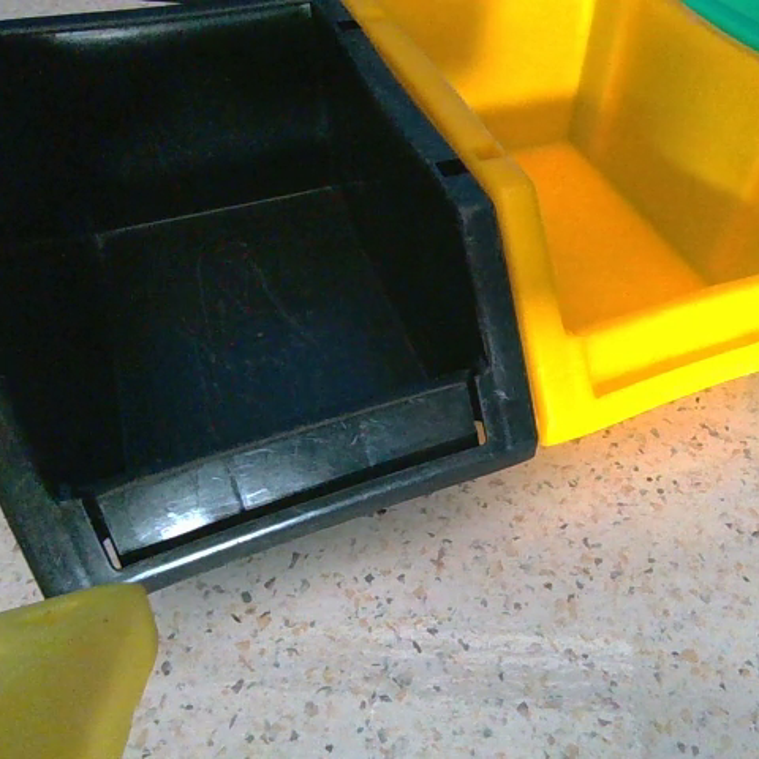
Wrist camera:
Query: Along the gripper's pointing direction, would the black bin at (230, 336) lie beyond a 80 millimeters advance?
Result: yes
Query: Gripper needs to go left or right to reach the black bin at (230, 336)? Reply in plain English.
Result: The black bin at (230, 336) is positioned to the gripper's left.
